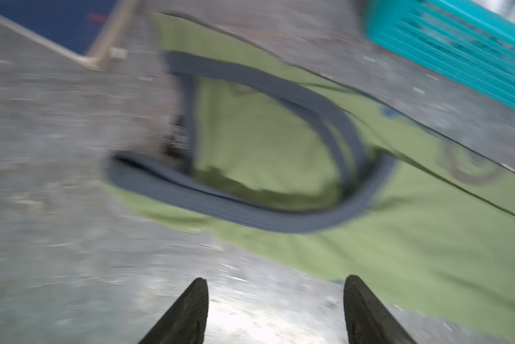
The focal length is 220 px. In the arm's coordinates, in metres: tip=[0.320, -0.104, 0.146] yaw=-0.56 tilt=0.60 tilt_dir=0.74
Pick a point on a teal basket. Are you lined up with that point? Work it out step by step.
Teal basket: pixel (475, 48)
Spot straight below the gripper: (252, 237)
Gap right in the image ≈ 0.191 m
Gap up in the image ≈ 0.160 m
Image right, in the arm's axes = (cos(yaw), sin(yaw)) = (cos(-0.56), sin(-0.56)) = (0.847, -0.531)
Image up, in the arm's axes = (-sin(yaw), cos(yaw)) = (0.531, 0.847)
Move = gap right × image right + gap up × image up = 0.191 × (0.847, -0.531) + 0.160 × (0.531, 0.847) = (0.247, 0.034) m
Goal = tip + move = (0.320, -0.104) + (0.247, 0.034) = (0.567, -0.070) m
Length of the move = √(0.247² + 0.034²) = 0.249 m
Lined up (within 0.02 m)? 0.249 ≥ 0.02, so no
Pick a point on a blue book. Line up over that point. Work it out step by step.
Blue book: pixel (44, 7)
Spot straight below the gripper: (252, 237)
Gap right in the image ≈ -0.189 m
Gap up in the image ≈ 0.196 m
Image right, in the arm's axes = (cos(yaw), sin(yaw)) = (cos(-0.56), sin(-0.56)) = (0.847, -0.531)
Image up, in the arm's axes = (-sin(yaw), cos(yaw)) = (0.531, 0.847)
Move = gap right × image right + gap up × image up = -0.189 × (0.847, -0.531) + 0.196 × (0.531, 0.847) = (-0.056, 0.266) m
Goal = tip + move = (0.320, -0.104) + (-0.056, 0.266) = (0.264, 0.162) m
Length of the move = √((-0.056)² + 0.266²) = 0.272 m
Lined up before moving (within 0.02 m)? 0.272 ≥ 0.02, so no
